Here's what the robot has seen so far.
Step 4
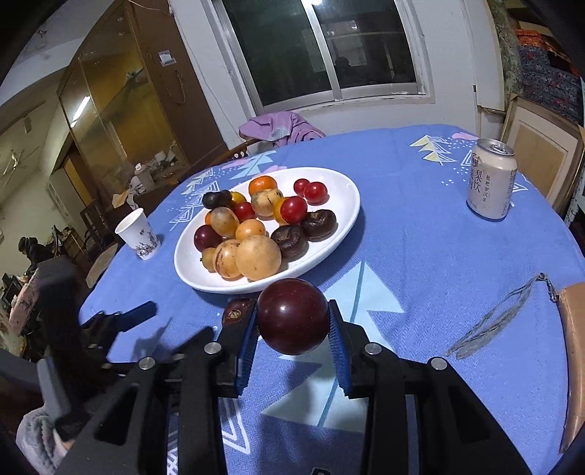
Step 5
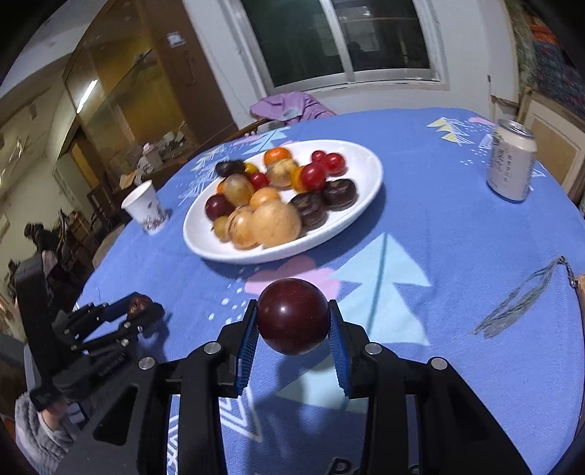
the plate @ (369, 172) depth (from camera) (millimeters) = 243
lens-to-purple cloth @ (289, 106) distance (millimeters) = 950
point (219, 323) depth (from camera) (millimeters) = 194
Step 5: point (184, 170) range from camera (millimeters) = 585
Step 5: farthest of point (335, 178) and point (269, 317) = point (335, 178)
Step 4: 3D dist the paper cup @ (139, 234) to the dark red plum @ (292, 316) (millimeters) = 382
